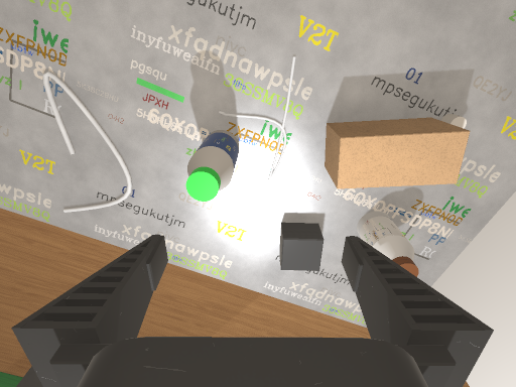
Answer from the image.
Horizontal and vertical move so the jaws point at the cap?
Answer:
23.5 centimeters right, 1.1 centimeters up
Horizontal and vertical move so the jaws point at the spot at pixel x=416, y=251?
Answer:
24.9 centimeters right, 19.4 centimeters down
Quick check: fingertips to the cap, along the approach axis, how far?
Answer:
23.0 centimeters
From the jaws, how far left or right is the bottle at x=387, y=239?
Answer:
16.2 centimeters right
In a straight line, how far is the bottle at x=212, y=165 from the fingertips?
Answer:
15.4 centimeters
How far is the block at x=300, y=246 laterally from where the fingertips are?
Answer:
6.1 centimeters right
